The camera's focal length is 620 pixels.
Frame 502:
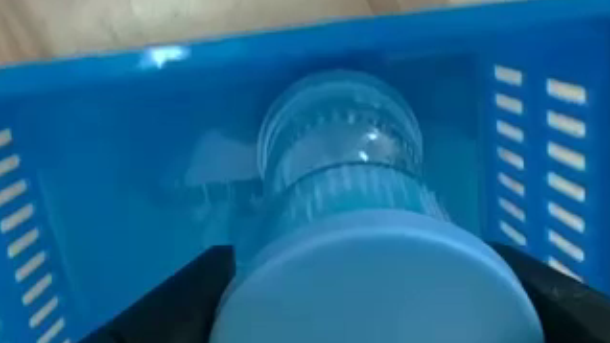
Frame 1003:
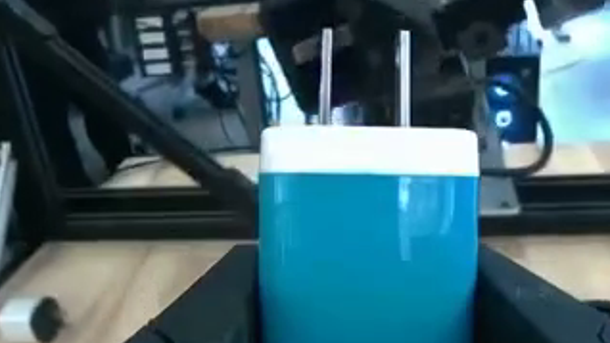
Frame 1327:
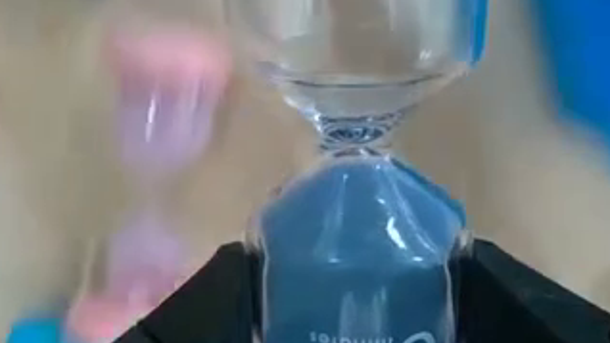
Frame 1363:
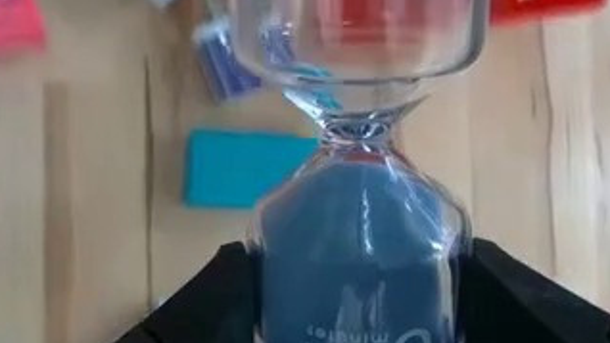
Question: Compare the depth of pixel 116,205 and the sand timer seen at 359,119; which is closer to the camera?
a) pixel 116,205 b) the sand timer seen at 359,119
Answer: b

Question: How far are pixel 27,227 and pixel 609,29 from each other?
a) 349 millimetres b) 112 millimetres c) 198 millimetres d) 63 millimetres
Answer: a

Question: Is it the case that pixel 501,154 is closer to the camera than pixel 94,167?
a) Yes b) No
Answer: b

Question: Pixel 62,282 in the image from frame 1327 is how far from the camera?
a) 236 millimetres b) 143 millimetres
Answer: a

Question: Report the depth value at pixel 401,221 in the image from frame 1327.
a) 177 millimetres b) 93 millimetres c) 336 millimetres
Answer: b

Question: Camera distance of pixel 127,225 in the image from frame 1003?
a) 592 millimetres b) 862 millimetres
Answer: a

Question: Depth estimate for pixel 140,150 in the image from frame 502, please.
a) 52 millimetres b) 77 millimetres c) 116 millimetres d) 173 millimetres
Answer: d

